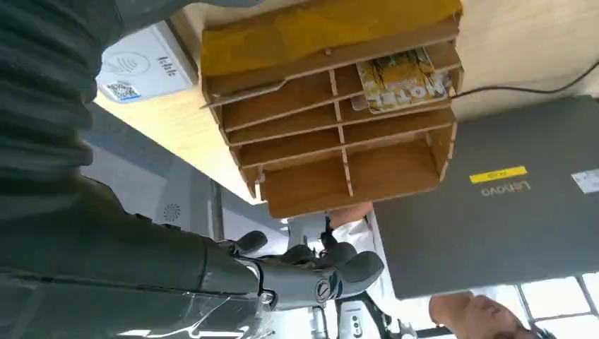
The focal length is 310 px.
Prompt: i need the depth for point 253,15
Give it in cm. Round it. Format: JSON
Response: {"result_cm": 25}

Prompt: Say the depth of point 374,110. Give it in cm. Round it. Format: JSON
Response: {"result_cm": 23}

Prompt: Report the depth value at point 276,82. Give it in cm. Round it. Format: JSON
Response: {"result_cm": 23}

